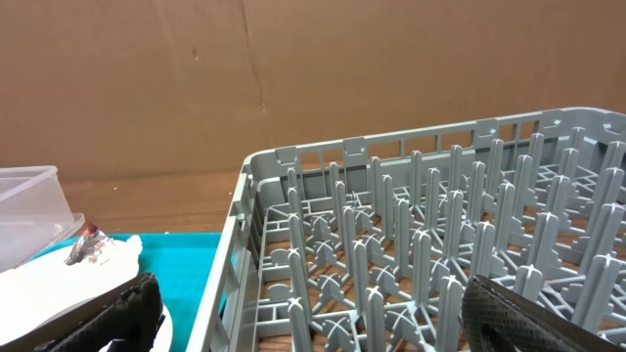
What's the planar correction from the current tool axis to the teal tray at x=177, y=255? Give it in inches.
6.9 left, then 7.8 down
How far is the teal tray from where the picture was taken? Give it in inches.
16.3
